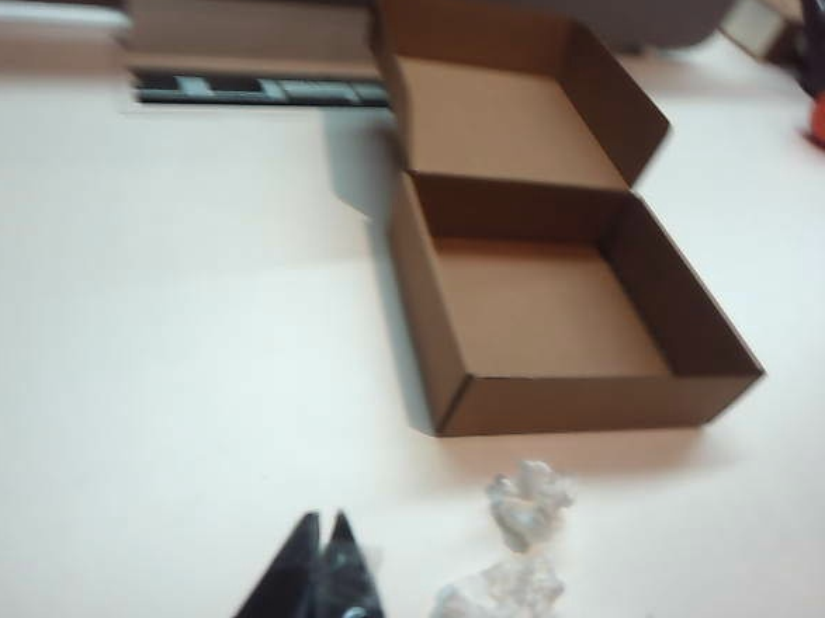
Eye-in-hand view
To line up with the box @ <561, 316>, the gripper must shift right.
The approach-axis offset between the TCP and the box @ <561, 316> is 34.7 centimeters.
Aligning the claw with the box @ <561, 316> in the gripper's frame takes 13.8 centimeters to the right and 17.7 centimeters down.
